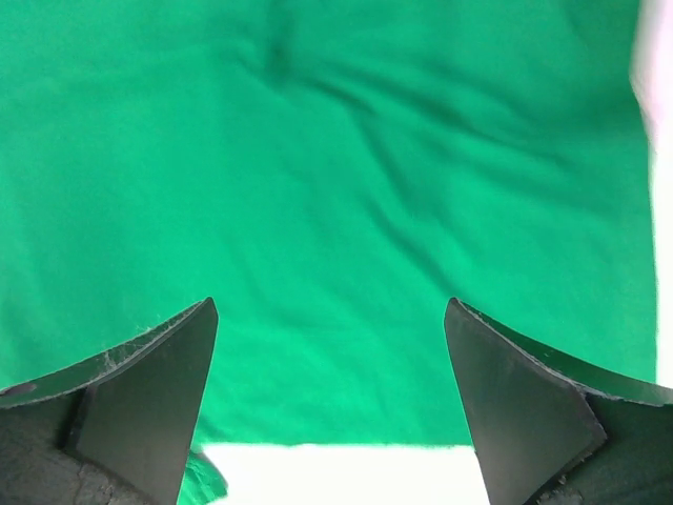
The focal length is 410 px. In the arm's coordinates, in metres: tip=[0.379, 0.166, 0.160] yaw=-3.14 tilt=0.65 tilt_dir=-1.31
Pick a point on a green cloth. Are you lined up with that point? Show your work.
Green cloth: pixel (334, 167)
Going straight down, the gripper lands at: (370, 235)
Offset right in the image ~ -0.024 m
Offset up in the image ~ 0.046 m
Image right, in the arm's axes = (cos(yaw), sin(yaw)) = (cos(-3.14), sin(-3.14)) = (-1.000, -0.002)
Image up, in the arm's axes = (-sin(yaw), cos(yaw)) = (0.002, -1.000)
Move = offset right * image right + offset up * image up = -0.024 * (-1.000, -0.002) + 0.046 * (0.002, -1.000) = (0.024, -0.046) m
New position = tip + move = (0.379, 0.166) + (0.024, -0.046) = (0.403, 0.120) m
Distance to move = sqrt(0.024**2 + (-0.046)**2) = 0.052 m
Lined up (within 0.02 m)? 0.052 >= 0.02, so no
